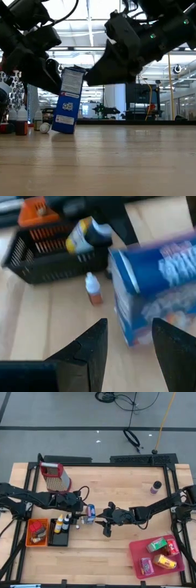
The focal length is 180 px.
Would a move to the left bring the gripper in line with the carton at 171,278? No.
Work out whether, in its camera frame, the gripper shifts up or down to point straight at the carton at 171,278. Up.
